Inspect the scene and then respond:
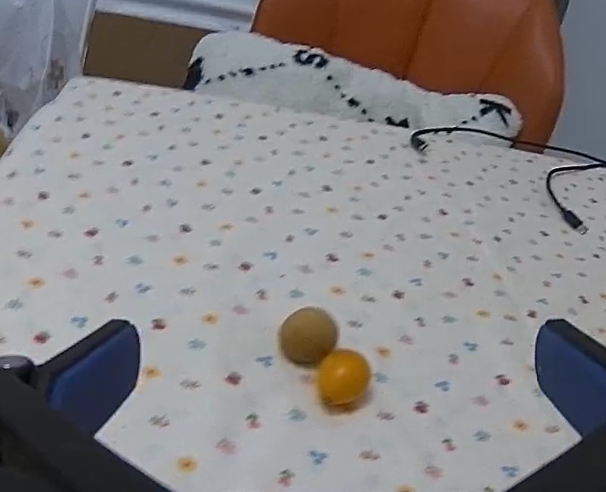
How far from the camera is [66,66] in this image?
1.521 metres

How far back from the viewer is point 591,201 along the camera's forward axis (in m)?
0.566

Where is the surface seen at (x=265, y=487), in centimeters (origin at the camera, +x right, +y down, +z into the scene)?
(-1.6, 9.6, 23.9)

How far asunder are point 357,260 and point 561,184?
0.298 m

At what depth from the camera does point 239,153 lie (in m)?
0.473

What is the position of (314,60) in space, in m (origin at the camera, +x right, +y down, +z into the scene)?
(0.015, -0.258, 0.866)

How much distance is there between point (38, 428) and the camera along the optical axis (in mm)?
79

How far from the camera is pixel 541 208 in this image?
20.49 inches

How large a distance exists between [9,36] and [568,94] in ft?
5.097

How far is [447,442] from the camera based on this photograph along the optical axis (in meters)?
0.280

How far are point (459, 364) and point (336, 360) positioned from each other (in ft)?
0.271

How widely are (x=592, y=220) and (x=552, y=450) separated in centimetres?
30.7

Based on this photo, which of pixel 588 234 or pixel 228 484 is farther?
pixel 588 234

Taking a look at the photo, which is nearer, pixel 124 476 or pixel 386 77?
pixel 124 476

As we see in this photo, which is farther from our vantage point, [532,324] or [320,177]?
[320,177]

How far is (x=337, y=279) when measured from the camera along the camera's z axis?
1.209 feet

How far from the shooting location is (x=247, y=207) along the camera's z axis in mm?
412

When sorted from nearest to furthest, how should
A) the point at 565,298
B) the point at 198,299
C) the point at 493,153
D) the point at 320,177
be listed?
the point at 198,299
the point at 565,298
the point at 320,177
the point at 493,153

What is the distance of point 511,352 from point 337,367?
122mm

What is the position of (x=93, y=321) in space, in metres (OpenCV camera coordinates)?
(-0.100, 0.037, 0.291)

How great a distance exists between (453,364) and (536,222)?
21.8cm

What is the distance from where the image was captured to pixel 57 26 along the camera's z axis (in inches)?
56.56

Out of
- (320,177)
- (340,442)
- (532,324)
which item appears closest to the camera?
(340,442)
